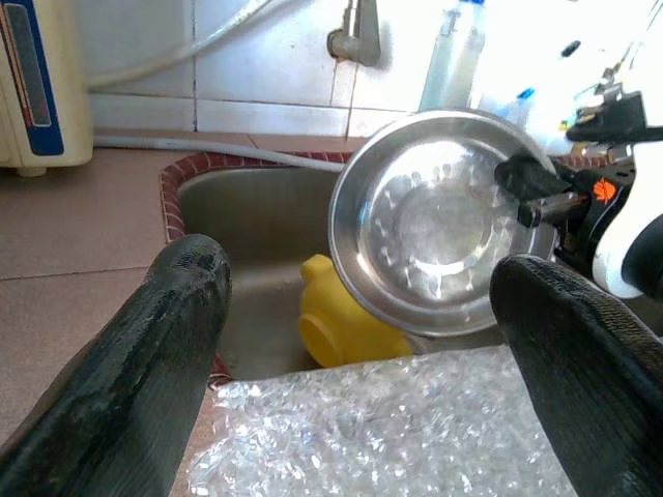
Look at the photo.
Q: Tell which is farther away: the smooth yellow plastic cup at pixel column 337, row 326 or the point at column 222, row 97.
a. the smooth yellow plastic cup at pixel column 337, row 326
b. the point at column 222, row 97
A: b.
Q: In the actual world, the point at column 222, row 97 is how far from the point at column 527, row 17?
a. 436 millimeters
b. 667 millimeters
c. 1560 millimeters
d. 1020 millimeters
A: a.
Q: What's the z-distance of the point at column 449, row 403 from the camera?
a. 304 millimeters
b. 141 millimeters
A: b.
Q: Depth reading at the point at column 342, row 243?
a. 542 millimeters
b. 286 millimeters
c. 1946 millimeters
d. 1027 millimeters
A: b.
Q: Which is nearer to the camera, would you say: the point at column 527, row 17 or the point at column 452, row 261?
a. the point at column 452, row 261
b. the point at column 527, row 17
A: a.
